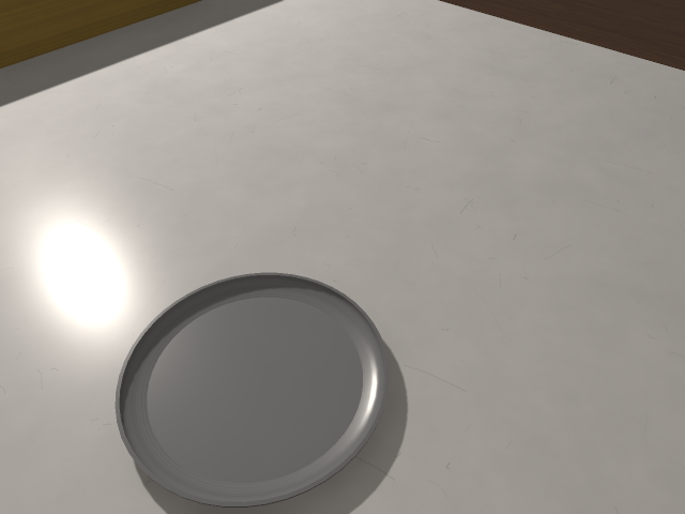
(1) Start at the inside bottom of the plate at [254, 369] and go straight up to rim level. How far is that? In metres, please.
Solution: 0.011 metres
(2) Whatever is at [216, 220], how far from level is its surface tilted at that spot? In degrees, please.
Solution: 0°
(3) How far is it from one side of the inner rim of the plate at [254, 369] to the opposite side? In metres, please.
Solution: 0.193 metres
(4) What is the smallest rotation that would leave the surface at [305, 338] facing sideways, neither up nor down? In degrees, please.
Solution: 90°
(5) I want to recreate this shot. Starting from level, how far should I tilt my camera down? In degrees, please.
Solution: 44°
